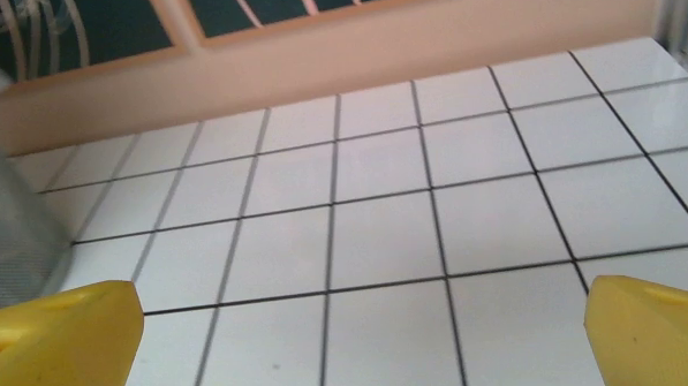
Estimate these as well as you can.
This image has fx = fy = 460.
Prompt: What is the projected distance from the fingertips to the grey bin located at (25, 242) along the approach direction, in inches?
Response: 10.2 inches

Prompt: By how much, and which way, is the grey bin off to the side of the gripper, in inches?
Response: left by 12.0 inches

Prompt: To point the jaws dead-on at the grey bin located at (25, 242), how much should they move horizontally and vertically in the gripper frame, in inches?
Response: left by 12.0 inches, then down by 8.0 inches

